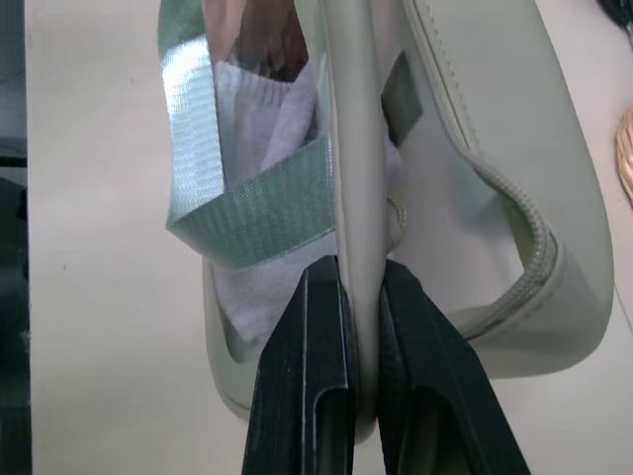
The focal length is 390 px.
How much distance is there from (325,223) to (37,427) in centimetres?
18.1

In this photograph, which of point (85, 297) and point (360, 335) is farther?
point (85, 297)

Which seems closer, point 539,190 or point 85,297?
point 539,190

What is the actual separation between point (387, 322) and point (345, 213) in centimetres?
2.2

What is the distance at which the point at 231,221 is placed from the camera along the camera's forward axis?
0.374ft

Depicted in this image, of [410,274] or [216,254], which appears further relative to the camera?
[216,254]

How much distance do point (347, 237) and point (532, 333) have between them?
4.9 centimetres

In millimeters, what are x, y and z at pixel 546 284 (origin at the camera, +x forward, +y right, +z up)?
(76, 46, -9)

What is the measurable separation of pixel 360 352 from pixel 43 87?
251mm

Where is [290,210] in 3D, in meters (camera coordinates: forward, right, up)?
(0.100, -0.006, 0.007)

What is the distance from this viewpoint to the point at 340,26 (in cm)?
8.1

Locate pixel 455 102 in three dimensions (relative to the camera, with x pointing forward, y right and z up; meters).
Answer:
(0.099, 0.037, 0.034)

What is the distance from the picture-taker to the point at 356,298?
73mm

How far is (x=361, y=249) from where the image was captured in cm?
7.4

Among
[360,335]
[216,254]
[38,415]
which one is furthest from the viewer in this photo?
[38,415]

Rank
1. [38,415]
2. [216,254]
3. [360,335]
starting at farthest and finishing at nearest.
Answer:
1. [38,415]
2. [216,254]
3. [360,335]

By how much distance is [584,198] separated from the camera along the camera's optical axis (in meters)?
0.09

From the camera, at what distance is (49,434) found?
0.586ft

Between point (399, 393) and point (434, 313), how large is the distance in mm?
15

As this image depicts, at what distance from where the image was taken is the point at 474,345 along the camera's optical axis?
84mm

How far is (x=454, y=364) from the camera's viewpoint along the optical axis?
6.1 cm

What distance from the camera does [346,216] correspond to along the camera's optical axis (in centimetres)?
7.7
